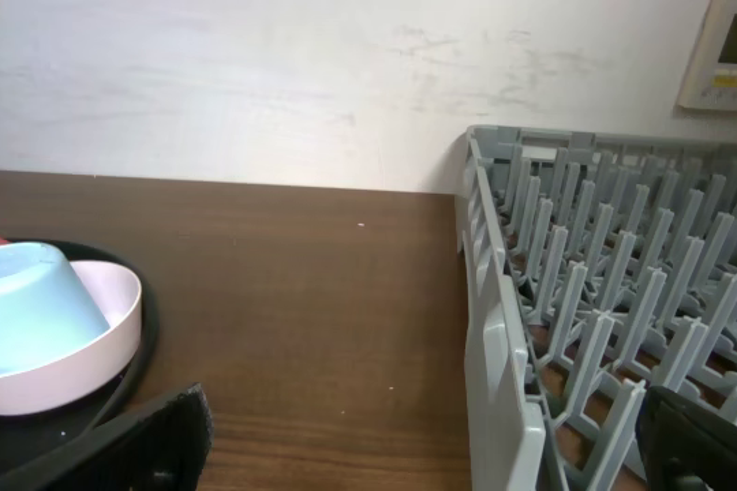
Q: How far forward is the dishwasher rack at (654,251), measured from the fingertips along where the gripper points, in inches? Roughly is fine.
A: 12 inches.
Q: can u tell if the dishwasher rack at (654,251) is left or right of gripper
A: Right.
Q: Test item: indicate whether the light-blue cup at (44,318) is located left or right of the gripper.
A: Left.
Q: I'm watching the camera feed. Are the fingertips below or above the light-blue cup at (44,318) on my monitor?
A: Below.
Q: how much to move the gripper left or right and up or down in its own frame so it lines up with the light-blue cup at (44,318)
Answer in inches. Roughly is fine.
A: Left 9 inches / down 3 inches.
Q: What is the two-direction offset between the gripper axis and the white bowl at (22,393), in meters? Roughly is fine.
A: Left 0.23 meters / down 0.12 meters.
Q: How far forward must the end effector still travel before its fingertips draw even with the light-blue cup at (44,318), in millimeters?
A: 149 millimeters.
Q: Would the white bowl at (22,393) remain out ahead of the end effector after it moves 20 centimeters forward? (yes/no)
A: No.
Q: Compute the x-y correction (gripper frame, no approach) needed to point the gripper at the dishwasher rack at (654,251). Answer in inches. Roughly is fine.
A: Right 9 inches / down 4 inches.
